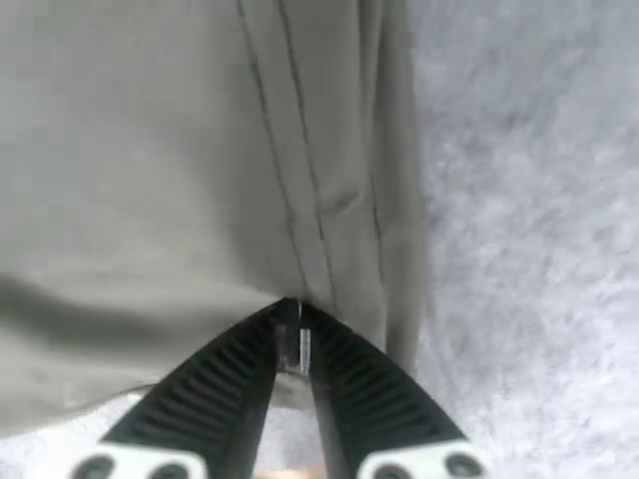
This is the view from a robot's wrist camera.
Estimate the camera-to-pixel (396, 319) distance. Roughly 13.9 centimeters from the viewpoint.
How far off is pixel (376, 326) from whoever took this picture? Estimated at 13.8 centimeters.
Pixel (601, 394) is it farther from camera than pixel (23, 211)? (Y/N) Y
